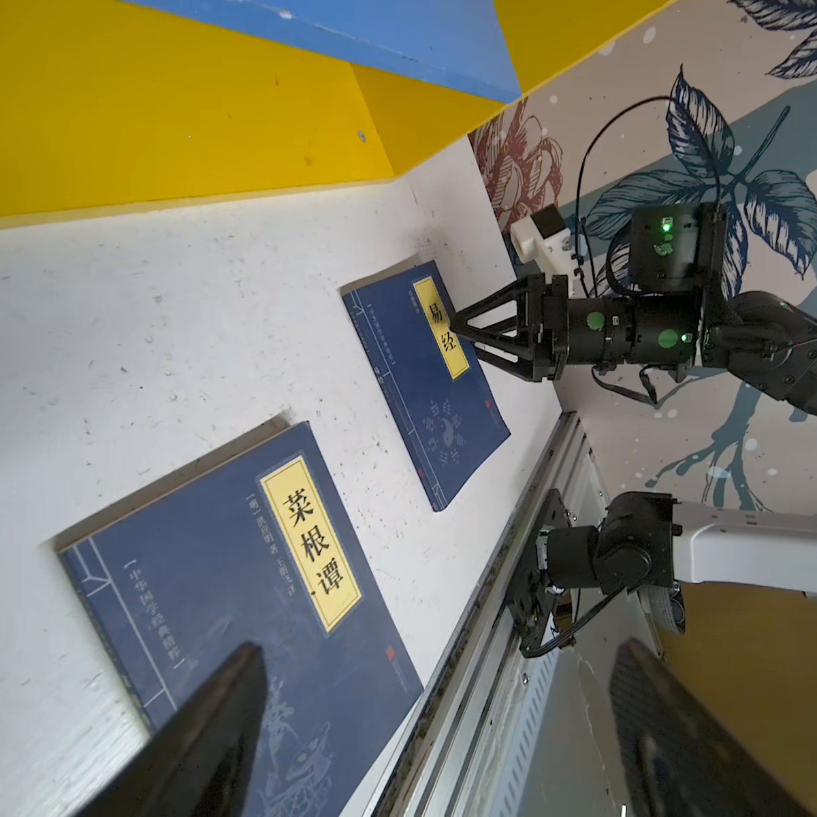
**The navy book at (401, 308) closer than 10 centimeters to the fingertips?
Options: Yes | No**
No

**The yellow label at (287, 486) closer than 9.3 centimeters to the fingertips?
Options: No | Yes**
No

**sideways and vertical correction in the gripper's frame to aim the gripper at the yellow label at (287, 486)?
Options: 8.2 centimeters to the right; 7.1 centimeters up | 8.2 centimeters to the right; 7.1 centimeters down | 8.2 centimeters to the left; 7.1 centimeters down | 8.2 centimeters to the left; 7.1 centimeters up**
8.2 centimeters to the left; 7.1 centimeters down

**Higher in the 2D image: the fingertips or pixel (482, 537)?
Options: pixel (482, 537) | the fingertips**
pixel (482, 537)

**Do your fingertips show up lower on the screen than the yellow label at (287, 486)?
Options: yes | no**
yes

